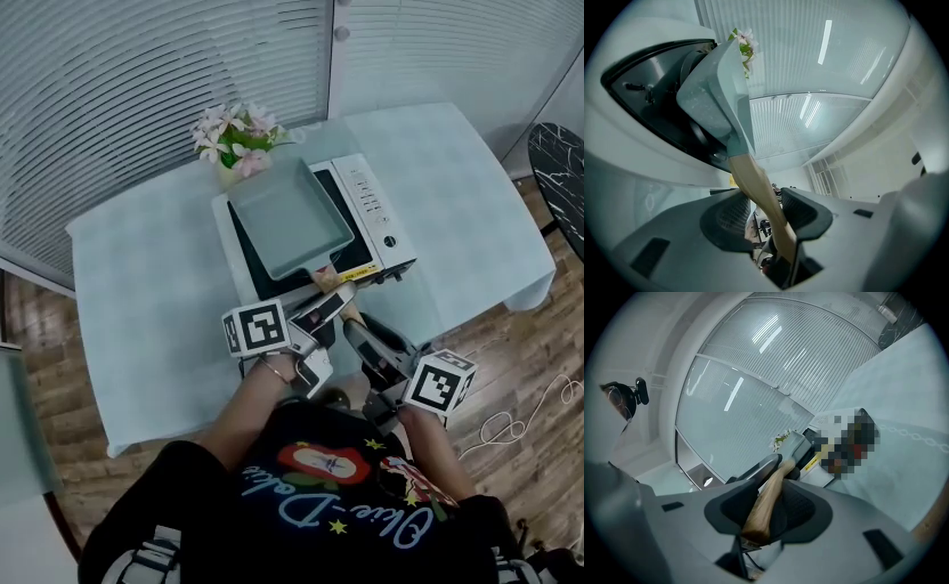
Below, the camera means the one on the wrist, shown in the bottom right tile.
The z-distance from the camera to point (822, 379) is 476 mm.
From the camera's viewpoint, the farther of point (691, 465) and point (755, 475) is point (691, 465).
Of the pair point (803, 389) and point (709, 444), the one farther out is point (709, 444).
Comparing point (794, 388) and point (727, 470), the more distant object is point (727, 470).
